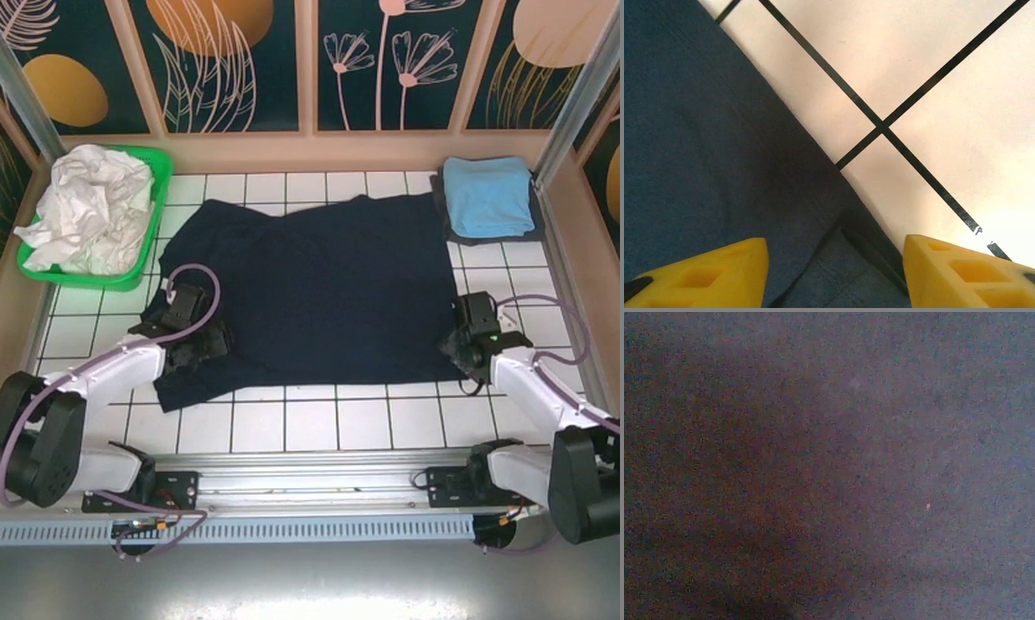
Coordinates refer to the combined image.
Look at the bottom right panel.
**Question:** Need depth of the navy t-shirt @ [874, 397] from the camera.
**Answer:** roughly 13.3 centimeters

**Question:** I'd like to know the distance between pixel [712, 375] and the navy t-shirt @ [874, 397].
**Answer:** roughly 4.8 centimeters

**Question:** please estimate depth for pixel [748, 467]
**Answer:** roughly 11.9 centimeters

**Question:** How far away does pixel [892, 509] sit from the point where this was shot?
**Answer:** roughly 13.2 centimeters

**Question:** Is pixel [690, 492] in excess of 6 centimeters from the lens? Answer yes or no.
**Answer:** yes

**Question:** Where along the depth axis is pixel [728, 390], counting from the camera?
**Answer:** roughly 11.9 centimeters

